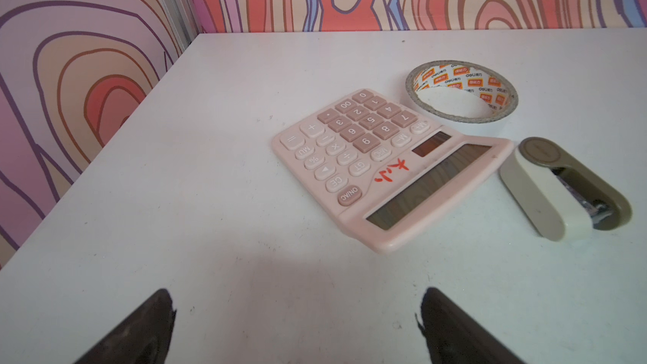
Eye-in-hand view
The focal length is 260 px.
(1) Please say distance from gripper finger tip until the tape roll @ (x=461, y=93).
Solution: ~26.1 cm
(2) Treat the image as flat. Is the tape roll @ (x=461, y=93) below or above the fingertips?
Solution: above
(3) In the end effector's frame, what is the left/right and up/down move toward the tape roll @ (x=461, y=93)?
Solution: right by 17.0 cm, then up by 2.7 cm
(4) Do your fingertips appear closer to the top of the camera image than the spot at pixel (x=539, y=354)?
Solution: yes
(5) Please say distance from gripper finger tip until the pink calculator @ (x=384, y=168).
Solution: ~11.9 cm
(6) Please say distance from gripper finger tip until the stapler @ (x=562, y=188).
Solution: ~18.8 cm
